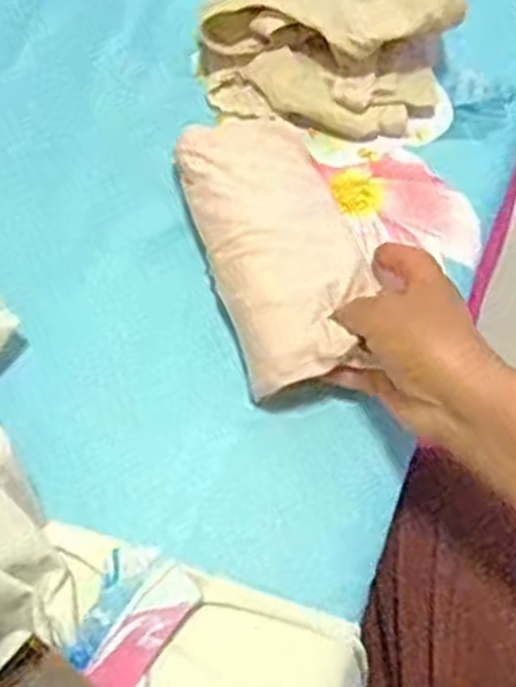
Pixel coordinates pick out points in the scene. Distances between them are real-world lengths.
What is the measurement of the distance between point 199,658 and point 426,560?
0.487ft

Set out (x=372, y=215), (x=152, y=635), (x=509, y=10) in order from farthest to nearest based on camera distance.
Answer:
1. (x=509, y=10)
2. (x=372, y=215)
3. (x=152, y=635)

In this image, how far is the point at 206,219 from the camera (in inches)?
20.24

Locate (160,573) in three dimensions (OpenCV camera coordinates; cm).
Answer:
(-4.7, 11.2, 43.4)

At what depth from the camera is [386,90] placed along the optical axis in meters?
0.578

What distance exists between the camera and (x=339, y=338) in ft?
1.510

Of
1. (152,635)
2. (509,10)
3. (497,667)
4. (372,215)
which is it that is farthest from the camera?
(509,10)

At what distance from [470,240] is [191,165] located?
0.606ft

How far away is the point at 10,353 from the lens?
0.518m

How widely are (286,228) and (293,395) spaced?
97 millimetres

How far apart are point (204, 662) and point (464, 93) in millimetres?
411

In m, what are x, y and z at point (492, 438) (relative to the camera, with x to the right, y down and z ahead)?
(0.108, 0.043, 0.402)

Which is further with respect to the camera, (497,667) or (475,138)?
(475,138)

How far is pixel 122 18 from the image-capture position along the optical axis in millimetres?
630

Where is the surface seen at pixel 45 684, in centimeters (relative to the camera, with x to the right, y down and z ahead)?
(-9.6, 15.5, 40.7)

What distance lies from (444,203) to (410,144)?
0.051 meters

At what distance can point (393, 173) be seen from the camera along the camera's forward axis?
1.890ft

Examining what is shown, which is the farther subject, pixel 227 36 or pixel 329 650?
pixel 227 36

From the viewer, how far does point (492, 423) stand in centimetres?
40.0

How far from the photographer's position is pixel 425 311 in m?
0.440

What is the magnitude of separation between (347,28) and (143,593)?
369 mm

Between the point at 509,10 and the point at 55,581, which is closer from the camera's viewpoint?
the point at 55,581

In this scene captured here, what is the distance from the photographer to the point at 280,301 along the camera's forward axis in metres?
0.478
